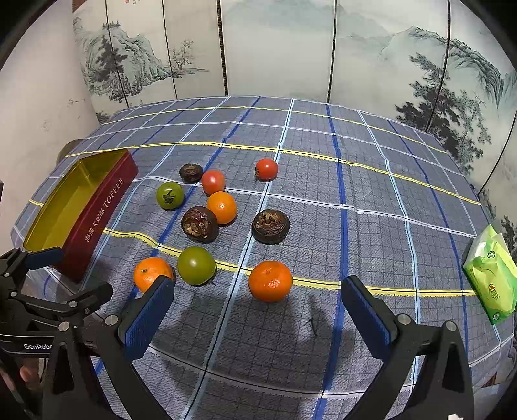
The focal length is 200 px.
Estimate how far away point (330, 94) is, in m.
0.732
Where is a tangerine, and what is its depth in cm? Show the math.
Location: (270, 280)
Edge pixels: (260, 300), (280, 262)
Apparent size = √((280 − 260)² + (300 − 262)²) = 43 px
True size ≈ 3.7 cm
Distance = focal length × true size / apparent size = 200 × 3.7 / 43 = 17.2 cm
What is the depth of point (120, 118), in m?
0.573
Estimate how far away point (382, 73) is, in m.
0.533
